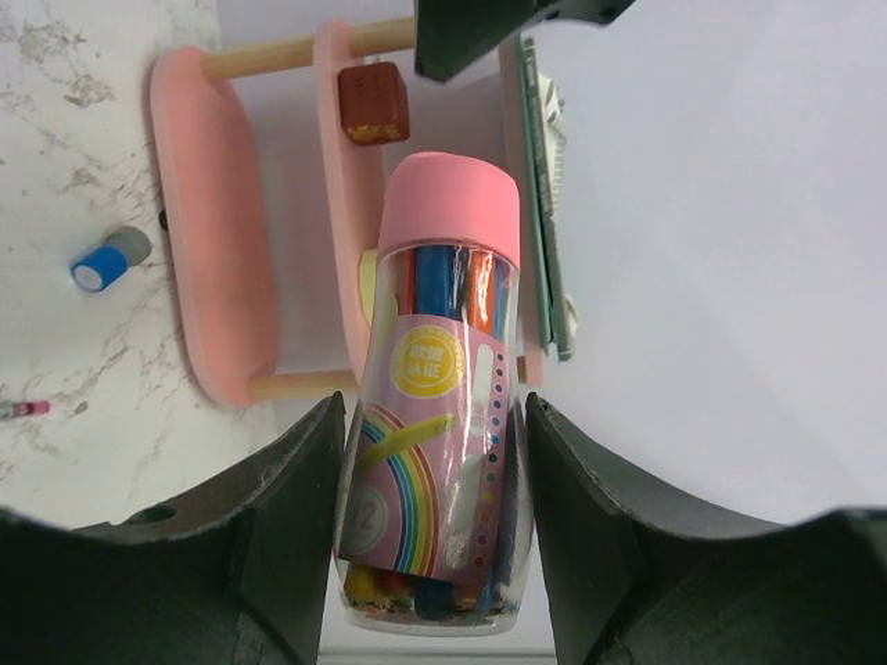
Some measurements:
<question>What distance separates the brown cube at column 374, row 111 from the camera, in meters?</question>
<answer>0.500 meters</answer>
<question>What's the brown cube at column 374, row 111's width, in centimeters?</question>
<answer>6.3 centimeters</answer>
